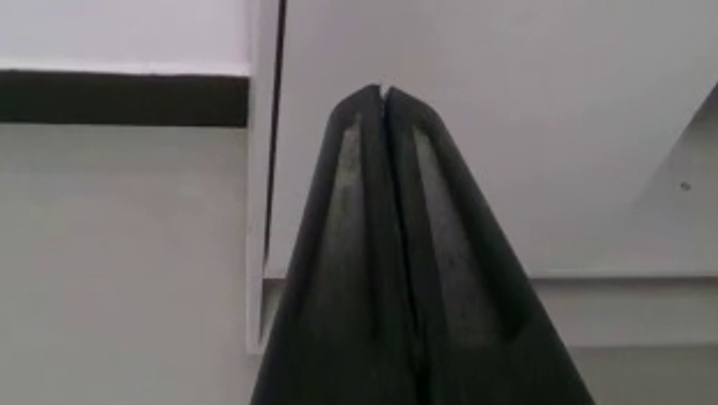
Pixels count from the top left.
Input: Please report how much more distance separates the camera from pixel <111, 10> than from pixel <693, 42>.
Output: 26.4cm.
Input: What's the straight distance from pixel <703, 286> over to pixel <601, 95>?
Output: 42.5cm.
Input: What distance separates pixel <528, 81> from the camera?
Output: 41.9cm.
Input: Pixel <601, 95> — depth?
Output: 43.5cm.
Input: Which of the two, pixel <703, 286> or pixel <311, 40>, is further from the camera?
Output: Pixel <703, 286>.
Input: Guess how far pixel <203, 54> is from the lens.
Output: 72.2cm.
